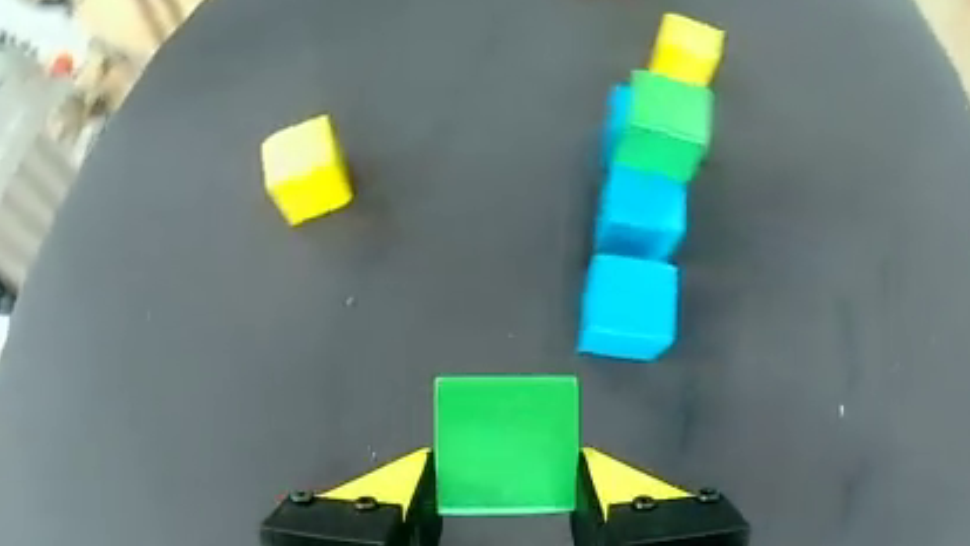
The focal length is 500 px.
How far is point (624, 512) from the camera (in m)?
0.075
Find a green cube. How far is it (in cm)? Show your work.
Position in the image: (504, 441)
Endpoints: (434, 446), (579, 446)
Size in pixels = 579 - 434 = 145 px
Physical size ≈ 3.0 cm
Distance = focal length * physical size / size in pixels = 500 * 3.0 / 145 = 10.3 cm
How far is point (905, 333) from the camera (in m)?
0.196
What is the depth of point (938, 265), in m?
0.214
